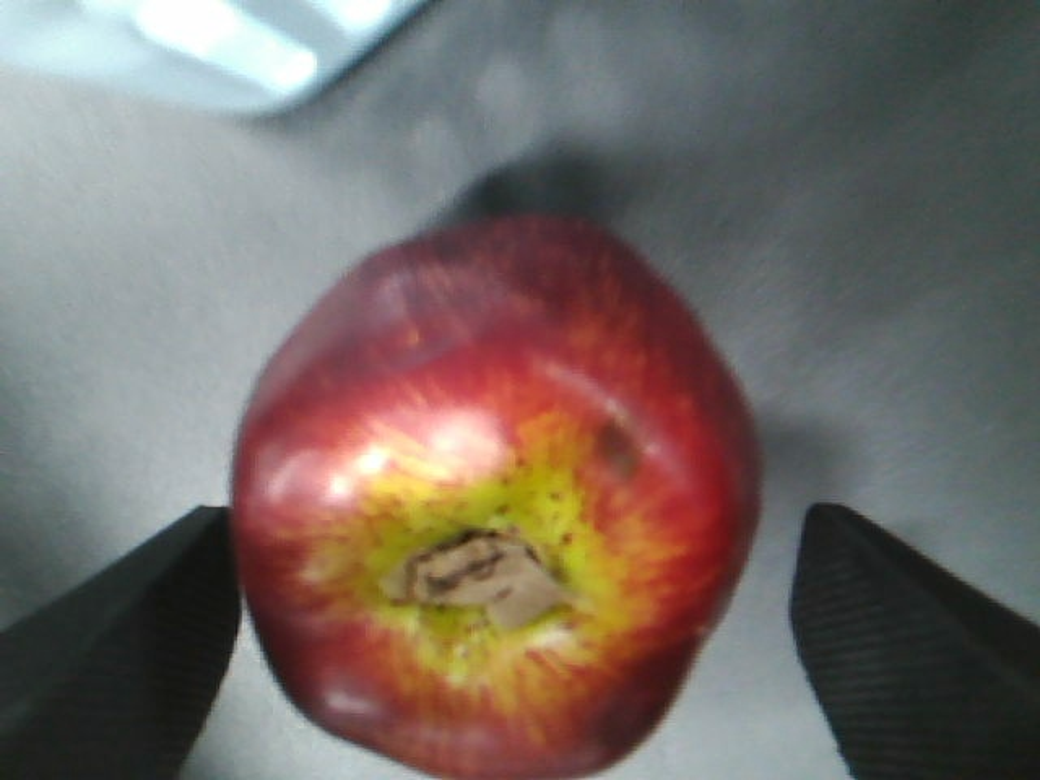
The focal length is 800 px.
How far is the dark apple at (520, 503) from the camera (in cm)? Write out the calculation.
Real size ≈ 5.6 cm
Endpoints: (255, 393), (730, 590)
Apparent size = √((730 - 255)² + (590 - 393)²) = 514 px
Depth = focal length × real size / apparent size = 800 × 5.6 / 514 = 8.7 cm
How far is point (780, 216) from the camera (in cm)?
15.4
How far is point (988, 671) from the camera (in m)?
0.077
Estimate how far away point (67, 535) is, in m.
0.174
